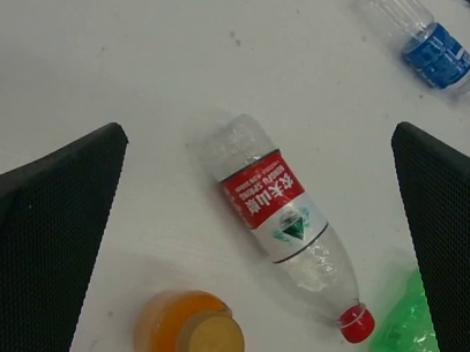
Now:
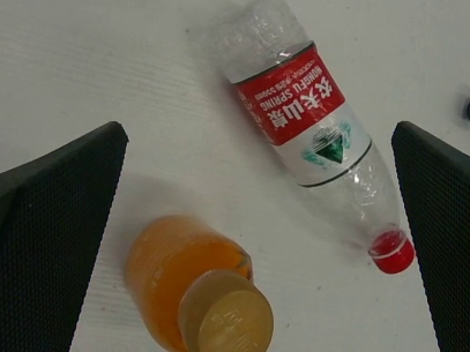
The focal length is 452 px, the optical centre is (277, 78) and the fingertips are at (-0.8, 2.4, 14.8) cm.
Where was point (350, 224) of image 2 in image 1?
[319, 298]
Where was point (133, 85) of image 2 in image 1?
[144, 186]
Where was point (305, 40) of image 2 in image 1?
[271, 147]
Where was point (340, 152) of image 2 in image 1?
[301, 230]
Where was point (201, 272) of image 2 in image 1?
[191, 314]
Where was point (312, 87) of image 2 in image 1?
[277, 180]
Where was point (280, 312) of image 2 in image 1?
out of view
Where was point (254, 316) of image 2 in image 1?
[230, 337]
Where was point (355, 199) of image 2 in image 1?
[317, 270]
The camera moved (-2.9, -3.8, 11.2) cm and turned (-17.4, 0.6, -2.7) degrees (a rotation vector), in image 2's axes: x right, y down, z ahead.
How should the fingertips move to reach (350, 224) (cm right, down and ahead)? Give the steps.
Same point in image 1: (319, 298)
Lens distortion: small
Corrected for the turn = (319, 298) rotated by (17.4, -0.6, 2.7) degrees = (304, 147)
Shift in y = 147 - 224 = -77 px
Pixels from centre = 147 - 78 = 69 px
Depth = (focal length * move down - pixels from centre * move ahead) / shift = (452 * (-3.8) - 69 * 11.2) / (-77) = (-1717.6 - 772.8) / (-77) = -2490.4 / (-77) = 32.3 cm
Right of the camera = (x - centre x) * depth / focal length = (350 - 277) * 32.3 / 452 = 5.2 cm
Down from the camera = (y - centre y) * depth / focal length = (224 - 78) * 32.3 / 452 = 10.4 cm
From the fingertips = (right, down, depth) - fingertips = (5.2, 10.4, 32.3) - (-0.8, 2.4, 14.8) = (6.0, 8.0, 17.5) cm
Is that point where the fingertips would close? no
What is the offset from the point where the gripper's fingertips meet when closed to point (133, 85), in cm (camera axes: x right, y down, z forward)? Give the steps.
Same point in image 1: (144, 186)
Lens distortion: small
Corrected for the turn = (144, 186) rotated by (17.4, -0.6, 2.7) degrees = (140, 41)
Shift in y = 41 - 85 = -44 px
Pixels from centre = 41 - 78 = -37 px
Depth = (focal length * move down - pixels from centre * move ahead) / shift = (452 * (-3.8) - (-37) * 11.2) / (-44) = (-1717.6 - (-414.4)) / (-44) = -1303.2 / (-44) = 29.6 cm
Right of the camera = (x - centre x) * depth / focal length = (133 - 277) * 29.6 / 452 = -9.4 cm
Down from the camera = (y - centre y) * depth / focal length = (85 - 78) * 29.6 / 452 = 0.5 cm
From the fingertips = (right, down, depth) - fingertips = (-9.4, 0.5, 29.6) - (-0.8, 2.4, 14.8) = (-8.6, -1.9, 14.8) cm
Is that point where the fingertips would close? no
